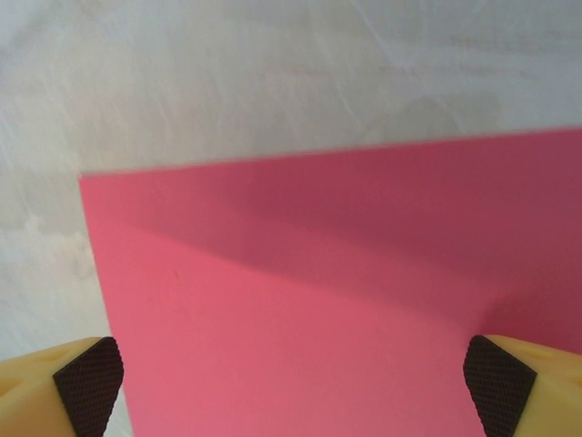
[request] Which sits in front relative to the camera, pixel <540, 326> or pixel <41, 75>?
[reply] pixel <540, 326>
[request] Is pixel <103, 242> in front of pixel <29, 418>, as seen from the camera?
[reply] No
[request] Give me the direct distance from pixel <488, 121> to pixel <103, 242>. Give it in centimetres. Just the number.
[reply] 13.6
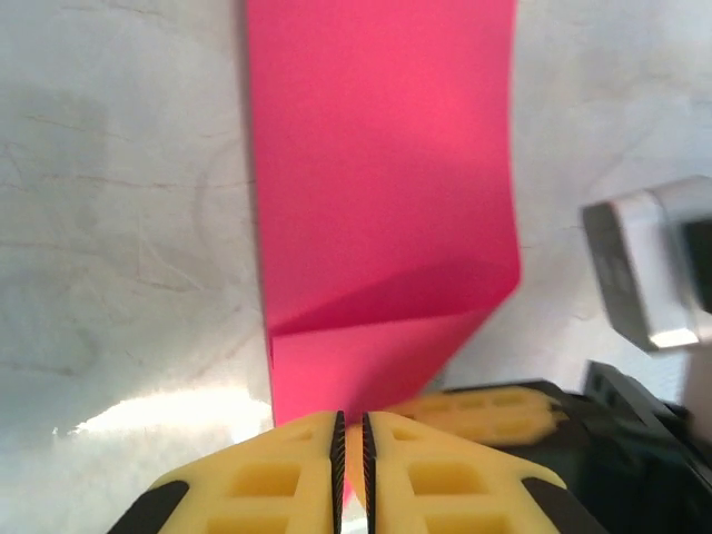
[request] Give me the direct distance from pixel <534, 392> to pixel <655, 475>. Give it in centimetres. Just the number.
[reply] 4.1
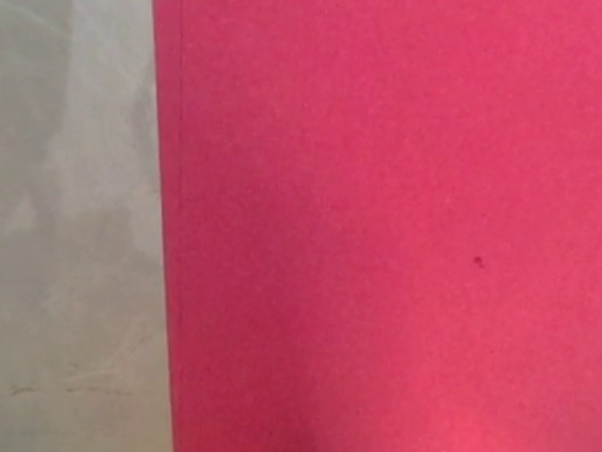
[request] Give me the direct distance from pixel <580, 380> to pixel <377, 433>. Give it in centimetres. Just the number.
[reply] 3.6
